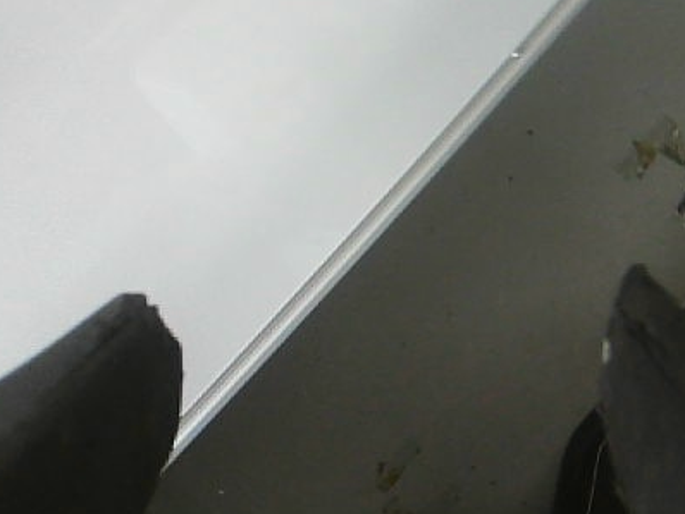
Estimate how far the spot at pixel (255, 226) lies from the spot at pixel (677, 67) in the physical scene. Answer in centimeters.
I get 85.9 cm.
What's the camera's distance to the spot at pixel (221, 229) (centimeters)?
The camera is 39.8 cm from the spot at pixel (221, 229).
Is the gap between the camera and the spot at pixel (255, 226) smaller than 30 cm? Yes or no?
No.
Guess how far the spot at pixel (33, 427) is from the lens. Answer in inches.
Close to 3.3 in.
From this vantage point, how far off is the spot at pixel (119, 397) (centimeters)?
It's 10.2 cm away.
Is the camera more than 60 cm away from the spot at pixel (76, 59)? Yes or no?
No.
